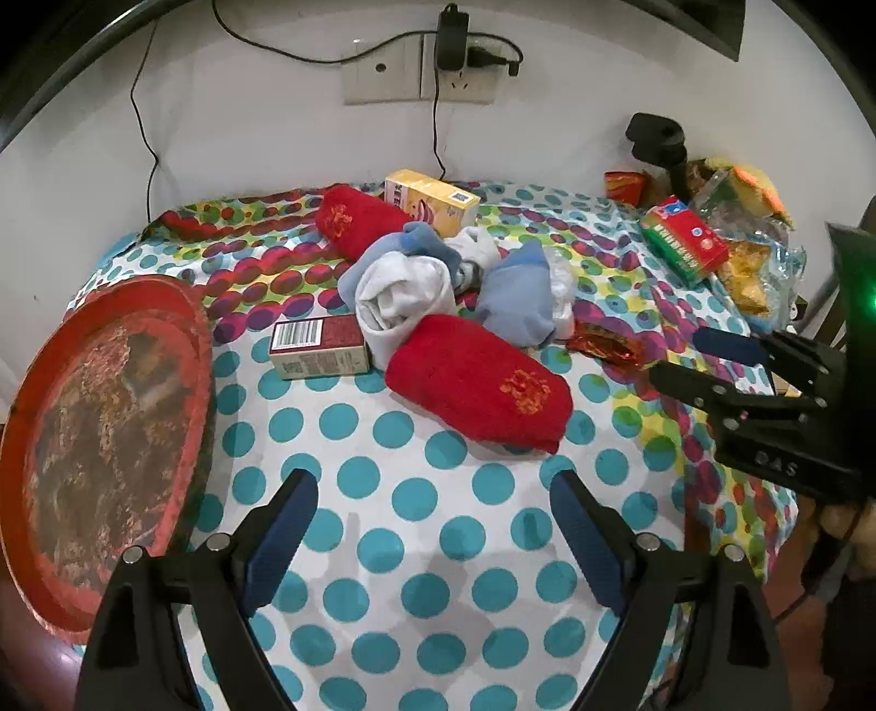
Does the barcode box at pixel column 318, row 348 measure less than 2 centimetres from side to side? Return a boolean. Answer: false
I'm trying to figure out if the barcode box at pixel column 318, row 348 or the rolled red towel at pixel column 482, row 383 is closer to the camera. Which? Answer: the rolled red towel
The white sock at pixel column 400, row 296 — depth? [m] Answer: 0.161 metres
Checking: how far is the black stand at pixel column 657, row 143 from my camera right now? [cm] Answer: 26.3 centimetres
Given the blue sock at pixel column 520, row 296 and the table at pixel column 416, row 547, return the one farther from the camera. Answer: the blue sock
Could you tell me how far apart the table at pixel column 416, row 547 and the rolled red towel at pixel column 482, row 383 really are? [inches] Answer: 3.6 inches
